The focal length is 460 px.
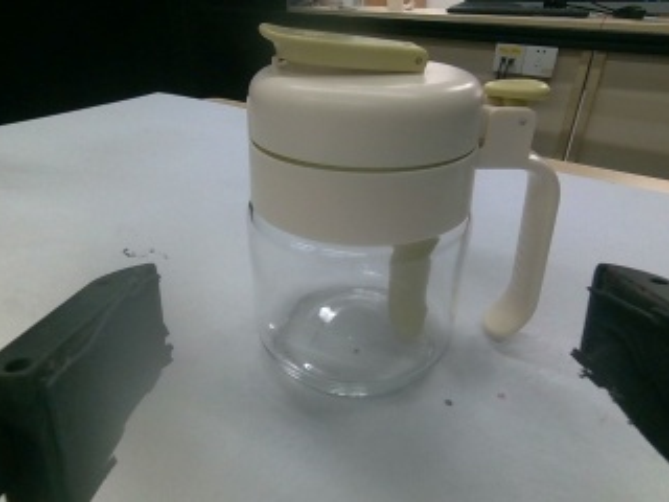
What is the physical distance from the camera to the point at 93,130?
1.599 ft

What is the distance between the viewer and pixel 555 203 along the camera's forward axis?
0.166 metres

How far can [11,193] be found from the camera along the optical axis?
34.4 centimetres

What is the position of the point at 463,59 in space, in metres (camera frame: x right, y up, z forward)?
(0.401, 0.596, 1.412)

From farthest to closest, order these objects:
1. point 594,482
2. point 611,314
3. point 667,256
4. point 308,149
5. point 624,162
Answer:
1. point 624,162
2. point 667,256
3. point 594,482
4. point 308,149
5. point 611,314

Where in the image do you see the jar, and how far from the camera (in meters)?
(360, 220), 0.135 meters

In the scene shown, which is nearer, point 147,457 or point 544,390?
point 147,457

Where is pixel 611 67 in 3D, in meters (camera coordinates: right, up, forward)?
(0.777, 0.513, 1.268)

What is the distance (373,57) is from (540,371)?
0.144 meters

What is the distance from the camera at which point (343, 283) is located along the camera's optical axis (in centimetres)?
15.2

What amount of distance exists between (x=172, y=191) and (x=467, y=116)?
0.273 metres

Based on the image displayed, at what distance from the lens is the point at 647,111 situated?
1.267 meters

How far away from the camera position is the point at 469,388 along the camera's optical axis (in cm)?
18.4

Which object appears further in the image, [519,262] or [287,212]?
[519,262]

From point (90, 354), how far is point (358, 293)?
0.102 meters

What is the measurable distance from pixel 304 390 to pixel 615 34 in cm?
142.6

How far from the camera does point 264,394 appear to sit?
0.590 ft

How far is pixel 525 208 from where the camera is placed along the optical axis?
0.172 metres
